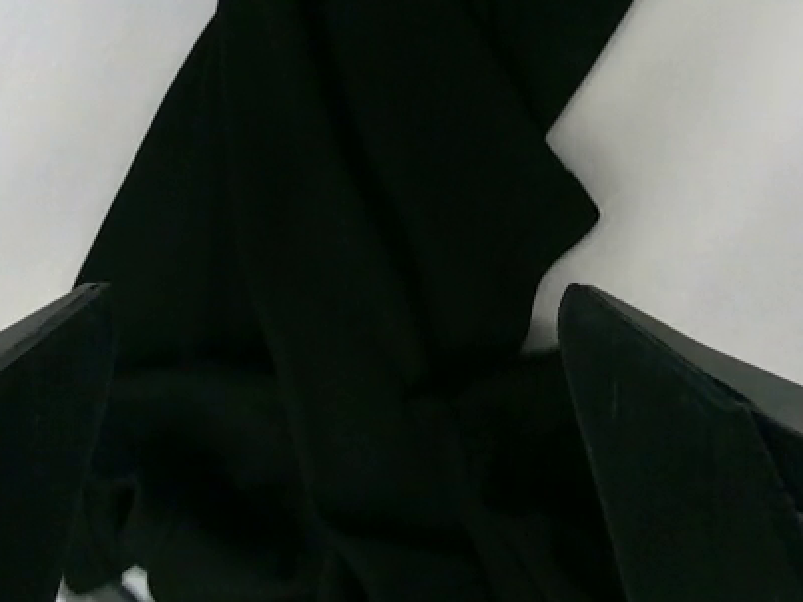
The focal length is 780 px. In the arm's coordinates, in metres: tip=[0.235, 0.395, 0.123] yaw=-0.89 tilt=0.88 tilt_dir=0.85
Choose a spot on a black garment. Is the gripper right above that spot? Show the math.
Black garment: pixel (343, 479)
Going straight down, the gripper lands at: (395, 266)
Error right in the picture ≈ -0.017 m
Error up in the picture ≈ -0.065 m
Picture right, in the arm's axes = (cos(yaw), sin(yaw)) = (cos(-0.89), sin(-0.89)) = (0.629, -0.777)
Picture up, in the arm's axes = (-sin(yaw), cos(yaw)) = (0.777, 0.629)
Move = error right × picture right + error up × picture up = -0.017 × (0.629, -0.777) + (-0.065) × (0.777, 0.629) = (-0.061, -0.028) m
Goal = tip + move = (0.235, 0.395) + (-0.061, -0.028) = (0.174, 0.367) m
Distance to move = √((-0.061)² + (-0.028)²) = 0.067 m
Lined up (within 0.02 m)? 0.067 ≥ 0.02, so no
